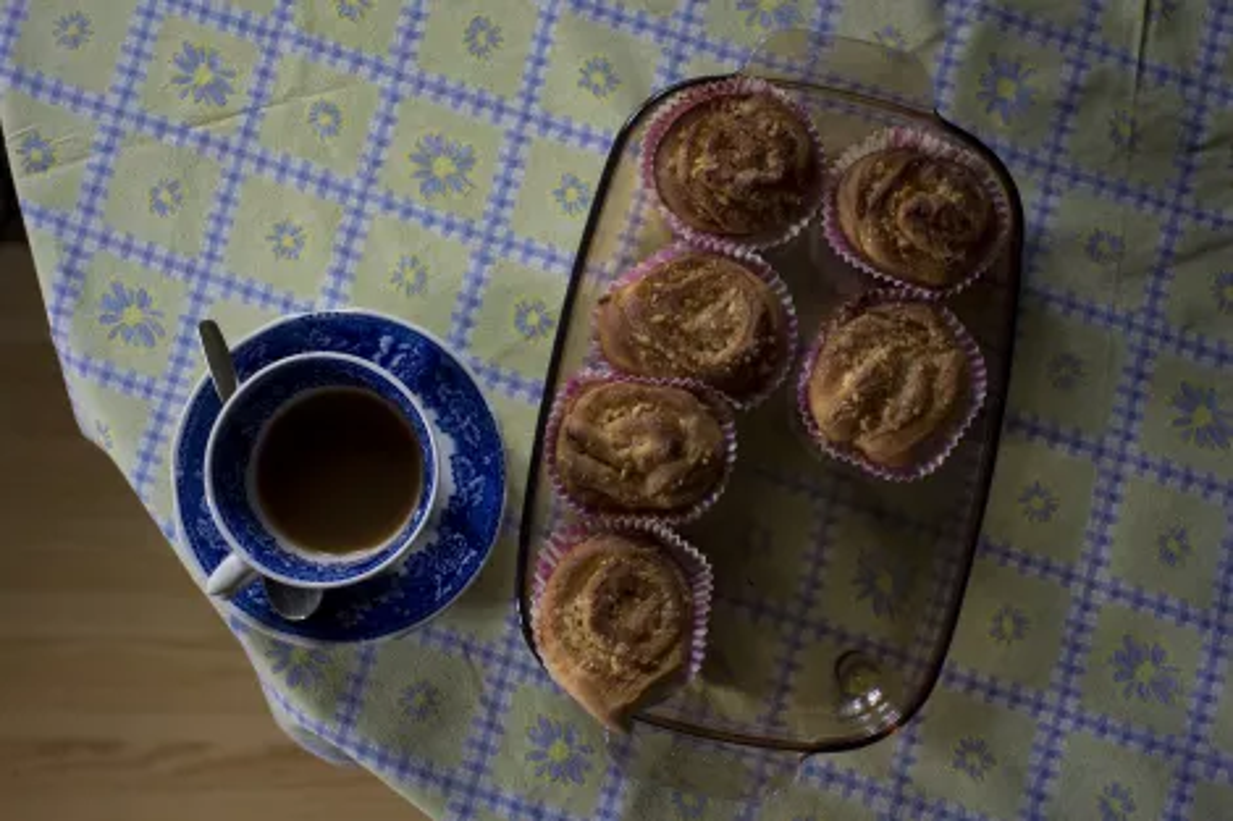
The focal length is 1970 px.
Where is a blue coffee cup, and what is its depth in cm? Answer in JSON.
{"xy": [242, 481], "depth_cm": 85.2}
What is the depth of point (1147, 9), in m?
0.927
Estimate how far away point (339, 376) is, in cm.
84.7
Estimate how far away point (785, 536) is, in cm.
90.9
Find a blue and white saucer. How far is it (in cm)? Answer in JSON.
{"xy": [449, 515], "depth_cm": 87.3}
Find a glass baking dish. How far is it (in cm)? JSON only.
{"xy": [790, 504], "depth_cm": 90.8}
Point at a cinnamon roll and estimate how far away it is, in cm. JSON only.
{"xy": [615, 625], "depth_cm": 86.1}
